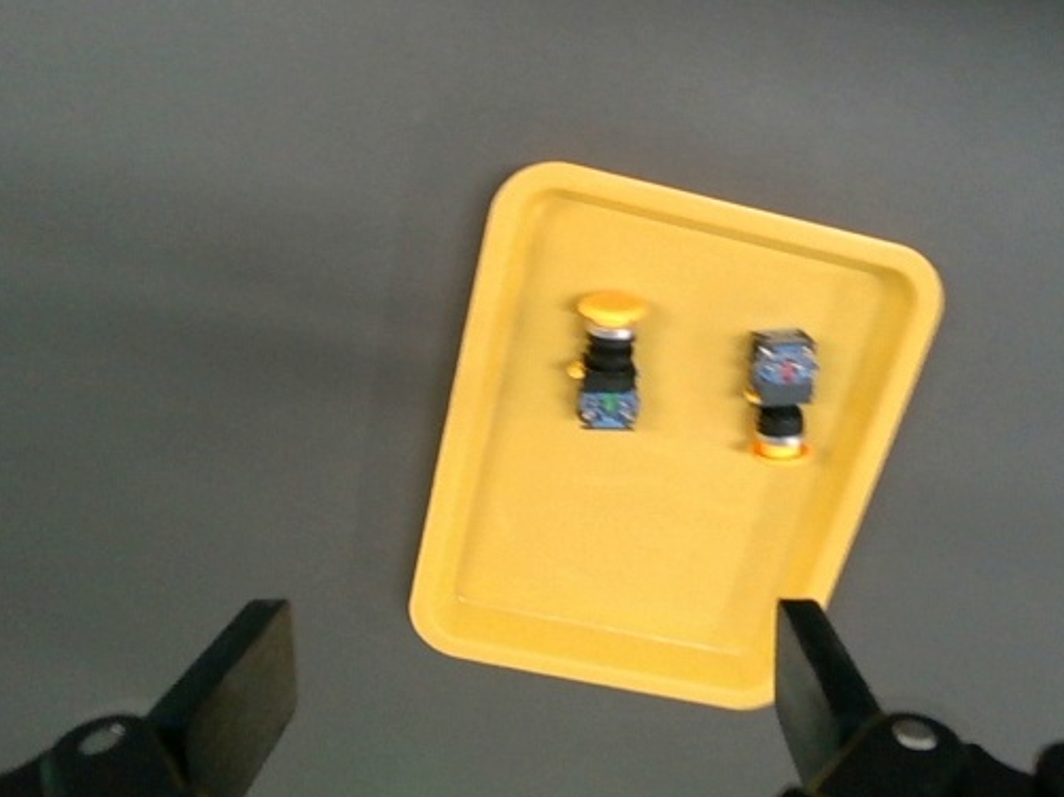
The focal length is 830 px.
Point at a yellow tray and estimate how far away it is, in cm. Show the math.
Pixel: (625, 560)
Edges: (452, 394), (867, 496)
Span in pixels = √((867 − 452)² + (496 − 394)²) = 427 px
Actual span ≈ 26.7 cm
Depth = focal length × actual span ÷ span in pixels = 830 × 26.7 ÷ 427 = 51.9 cm
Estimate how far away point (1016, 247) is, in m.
0.495
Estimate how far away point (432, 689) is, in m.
0.592
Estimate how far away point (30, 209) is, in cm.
48.4
